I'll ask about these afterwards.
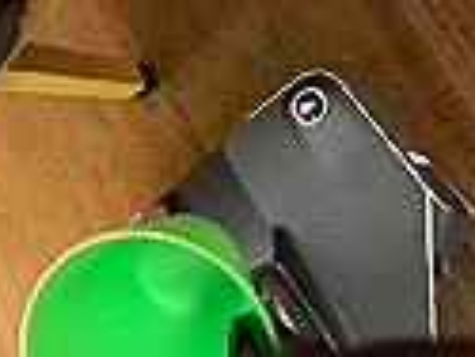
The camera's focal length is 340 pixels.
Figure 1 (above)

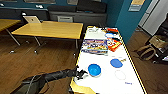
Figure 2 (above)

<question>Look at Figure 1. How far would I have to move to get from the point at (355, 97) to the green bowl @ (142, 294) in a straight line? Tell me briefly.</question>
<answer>42.2 cm or so.</answer>
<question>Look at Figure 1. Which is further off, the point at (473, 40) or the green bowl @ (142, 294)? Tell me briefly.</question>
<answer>The point at (473, 40) is more distant.</answer>
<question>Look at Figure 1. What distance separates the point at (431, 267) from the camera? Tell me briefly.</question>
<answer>45.6 cm or so.</answer>
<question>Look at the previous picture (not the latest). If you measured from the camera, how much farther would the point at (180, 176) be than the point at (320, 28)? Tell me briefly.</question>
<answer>Roughly 24.9 cm.</answer>
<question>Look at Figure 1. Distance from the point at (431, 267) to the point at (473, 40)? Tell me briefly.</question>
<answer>I'd say 44.6 cm.</answer>
